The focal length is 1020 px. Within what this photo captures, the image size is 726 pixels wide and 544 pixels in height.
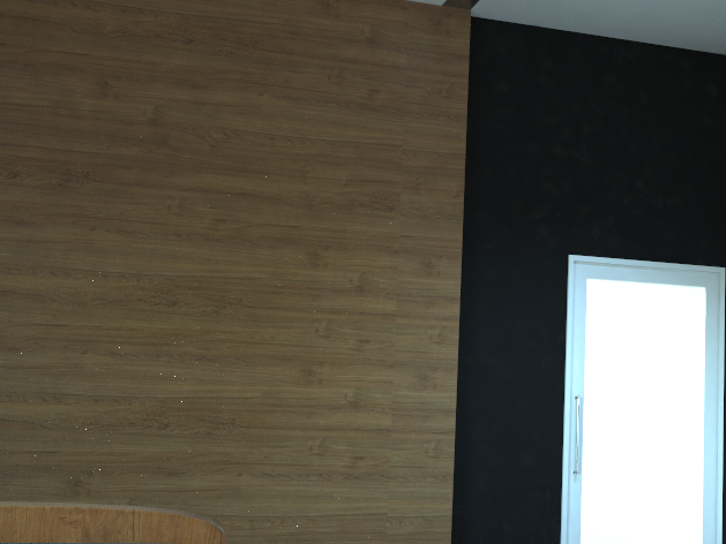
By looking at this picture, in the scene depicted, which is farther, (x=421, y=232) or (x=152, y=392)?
(x=421, y=232)

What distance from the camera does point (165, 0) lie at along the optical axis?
20.5 feet

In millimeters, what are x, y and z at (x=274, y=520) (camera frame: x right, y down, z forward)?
(-525, 1476, 6091)

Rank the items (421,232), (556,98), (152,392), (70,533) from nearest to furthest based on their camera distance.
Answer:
(70,533) → (152,392) → (421,232) → (556,98)

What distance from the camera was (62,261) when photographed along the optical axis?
19.6 feet

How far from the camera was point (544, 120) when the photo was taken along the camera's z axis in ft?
22.5

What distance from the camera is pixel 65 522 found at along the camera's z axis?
688 mm

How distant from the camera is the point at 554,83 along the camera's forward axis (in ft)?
22.7

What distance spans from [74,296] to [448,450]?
7.95 ft

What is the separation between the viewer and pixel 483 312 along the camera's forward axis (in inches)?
261

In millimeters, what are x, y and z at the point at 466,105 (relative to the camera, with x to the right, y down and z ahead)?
(677, -1084, 6640)

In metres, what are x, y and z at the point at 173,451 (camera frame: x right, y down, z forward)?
(-1.09, 1.04, 6.00)

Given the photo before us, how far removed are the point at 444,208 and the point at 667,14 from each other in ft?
6.33

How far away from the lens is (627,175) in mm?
6964

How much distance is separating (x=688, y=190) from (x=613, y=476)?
206cm

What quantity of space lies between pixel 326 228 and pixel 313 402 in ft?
3.51

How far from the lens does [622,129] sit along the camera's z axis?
22.9 ft

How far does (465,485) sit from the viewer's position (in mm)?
6481

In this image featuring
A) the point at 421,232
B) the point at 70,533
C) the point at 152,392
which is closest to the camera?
the point at 70,533

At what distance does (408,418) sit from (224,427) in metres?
1.12

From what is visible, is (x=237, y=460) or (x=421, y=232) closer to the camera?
(x=237, y=460)

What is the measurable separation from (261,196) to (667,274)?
285 centimetres
